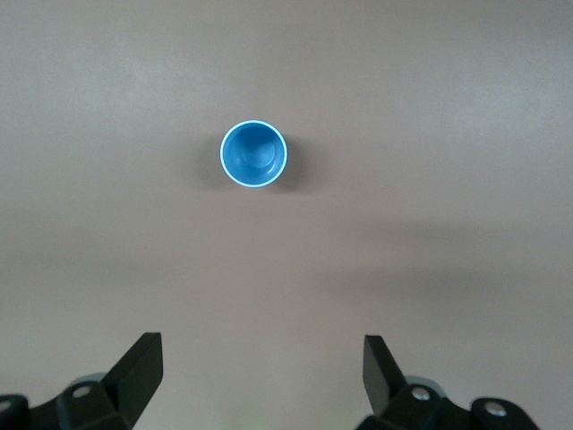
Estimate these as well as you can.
Please determine how far apart the surface at (387, 263) and the surface at (418, 321) are. Report lengths in inches. A rough figure will do.

4

Depth of the surface at (484, 89) from the viewer in inches? A rough figure will do.

19

For this image, determine the depth of the surface at (418, 321). Report lengths in inches. A rough figure will do.

22

What's the distance from my viewpoint to the surface at (175, 20) in inches? A rough figure will do.

19

Determine the distance from the surface at (460, 322) to the surface at (471, 225). Report lengths in inches. A rough figure will do.

6

What distance is there between the surface at (484, 89) and the surface at (541, 307) in inches? A rough figure will do.

14

